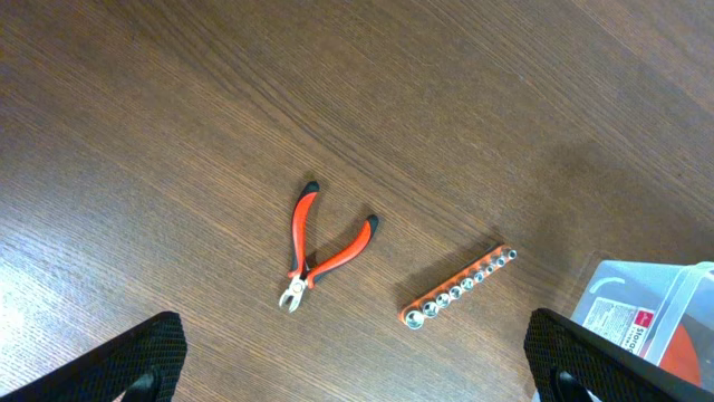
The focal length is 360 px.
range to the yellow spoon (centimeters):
Not in the image
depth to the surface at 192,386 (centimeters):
29.6
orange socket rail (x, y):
459,287
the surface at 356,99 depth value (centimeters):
32.6
